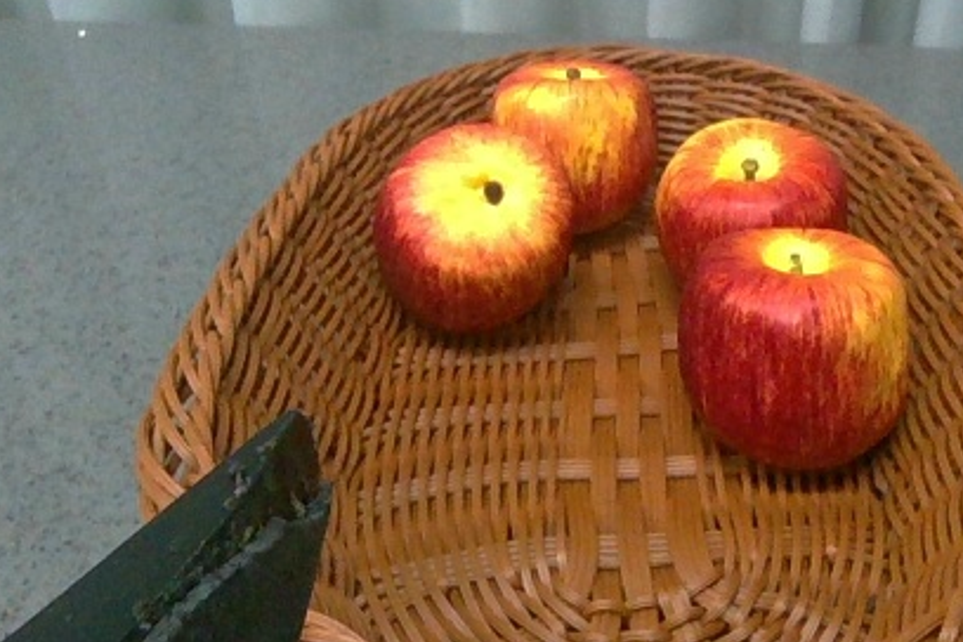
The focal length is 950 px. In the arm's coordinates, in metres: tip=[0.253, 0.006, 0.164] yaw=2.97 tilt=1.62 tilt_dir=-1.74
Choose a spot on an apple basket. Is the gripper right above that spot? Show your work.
Apple basket: at (211, 402)
Going straight down, the gripper lands: below the picture
Error right in the picture: about -0.104 m
Error up in the picture: about 0.102 m
Picture right, in the arm's axes = (cos(yaw), sin(yaw)) = (cos(2.97), sin(2.97)) = (-0.985, 0.171)
Picture up, in the arm's axes = (-sin(yaw), cos(yaw)) = (-0.171, -0.985)
Move = error right * picture right + error up * picture up = -0.104 * (-0.985, 0.171) + 0.102 * (-0.171, -0.985) = (0.085, -0.118) m
Target = tip + move = (0.253, 0.006) + (0.085, -0.118) = (0.338, -0.112) m
Distance to move = sqrt(0.085^2 + (-0.118)^2) = 0.145 m
Lined up (within 0.02 m)? 0.145 >= 0.02, so no
